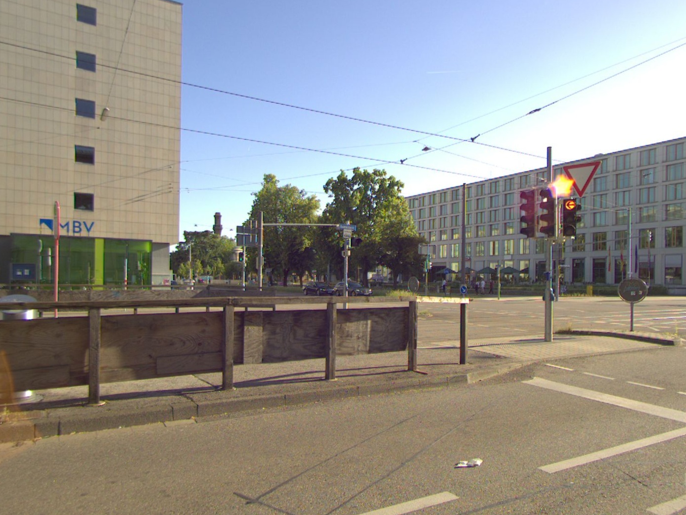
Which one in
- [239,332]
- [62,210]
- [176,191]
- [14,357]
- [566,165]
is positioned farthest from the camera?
[176,191]

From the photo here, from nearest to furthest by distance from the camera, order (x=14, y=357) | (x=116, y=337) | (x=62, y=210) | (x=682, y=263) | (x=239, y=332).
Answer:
(x=14, y=357) < (x=116, y=337) < (x=239, y=332) < (x=62, y=210) < (x=682, y=263)

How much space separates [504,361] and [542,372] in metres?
0.63

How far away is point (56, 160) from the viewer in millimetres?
34455

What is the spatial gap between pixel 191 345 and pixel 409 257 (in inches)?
2156

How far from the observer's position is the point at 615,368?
823 cm

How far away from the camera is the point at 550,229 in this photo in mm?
11065

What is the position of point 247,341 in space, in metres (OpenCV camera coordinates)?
(-1.17, 0.99, 5.86)

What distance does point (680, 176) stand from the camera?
7575 cm

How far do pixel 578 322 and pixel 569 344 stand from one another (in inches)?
262

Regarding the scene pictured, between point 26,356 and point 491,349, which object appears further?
point 491,349

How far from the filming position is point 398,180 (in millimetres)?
68229

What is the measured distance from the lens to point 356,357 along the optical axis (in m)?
8.13

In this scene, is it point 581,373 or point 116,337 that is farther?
point 581,373

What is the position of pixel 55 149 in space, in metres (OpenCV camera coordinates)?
(-20.57, -7.39, 34.49)

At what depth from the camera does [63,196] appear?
34.6 m

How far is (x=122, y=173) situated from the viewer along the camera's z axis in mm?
36822

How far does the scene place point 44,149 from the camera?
34073 mm

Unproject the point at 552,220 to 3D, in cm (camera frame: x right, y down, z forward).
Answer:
(500, -84, 1183)

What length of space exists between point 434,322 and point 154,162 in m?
30.0

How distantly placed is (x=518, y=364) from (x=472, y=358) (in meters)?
0.75

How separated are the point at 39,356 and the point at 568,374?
719 centimetres
